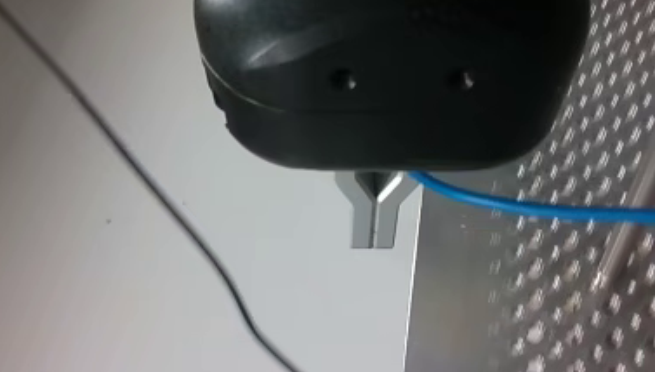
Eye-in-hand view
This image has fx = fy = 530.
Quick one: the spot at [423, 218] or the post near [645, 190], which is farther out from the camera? The spot at [423, 218].
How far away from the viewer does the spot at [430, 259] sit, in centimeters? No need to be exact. Around 34 cm.
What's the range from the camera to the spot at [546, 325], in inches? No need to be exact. Around 12 in.
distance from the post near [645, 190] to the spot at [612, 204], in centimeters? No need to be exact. Around 11 cm.
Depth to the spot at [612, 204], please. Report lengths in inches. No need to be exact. Around 13 in.
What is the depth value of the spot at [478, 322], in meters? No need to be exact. Around 0.31 m.
